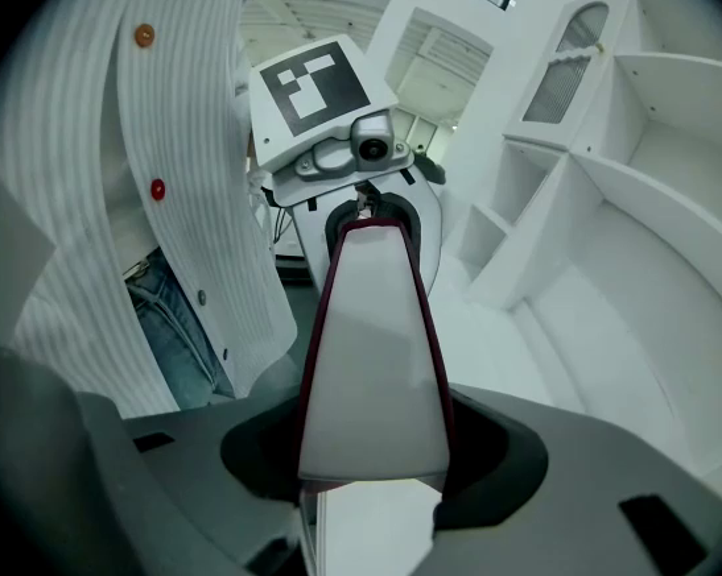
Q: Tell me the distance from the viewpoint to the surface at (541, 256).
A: 44.8 cm.
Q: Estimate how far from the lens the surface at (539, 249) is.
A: 43.6 cm.
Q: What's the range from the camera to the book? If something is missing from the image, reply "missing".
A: 8.1 cm.
